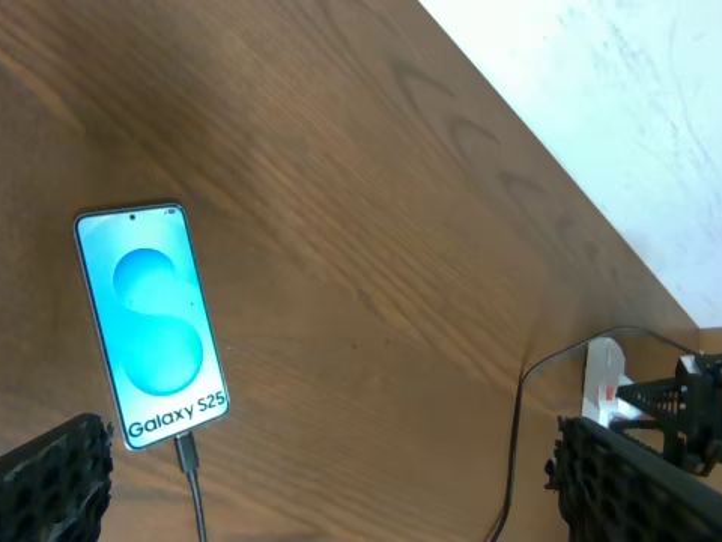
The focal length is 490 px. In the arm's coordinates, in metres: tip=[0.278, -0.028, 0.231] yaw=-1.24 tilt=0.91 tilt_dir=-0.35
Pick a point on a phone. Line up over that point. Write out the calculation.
Phone: at (134, 241)
Where the gripper would land: (64, 394)
Gap right in the image ≈ 0.029 m
Gap up in the image ≈ 0.093 m
Image right, in the arm's axes = (cos(yaw), sin(yaw)) = (cos(-1.24), sin(-1.24)) = (0.325, -0.946)
Image up, in the arm's axes = (-sin(yaw), cos(yaw)) = (0.946, 0.325)
Move = gap right · image right + gap up · image up = 0.029 · (0.325, -0.946) + 0.093 · (0.946, 0.325) = (0.097, 0.003) m
Goal = tip + move = (0.278, -0.028) + (0.097, 0.003) = (0.375, -0.025) m
Length of the move = √(0.097² + 0.003²) = 0.097 m
Lined up before moving (within 0.02 m)? 0.097 ≥ 0.02, so no
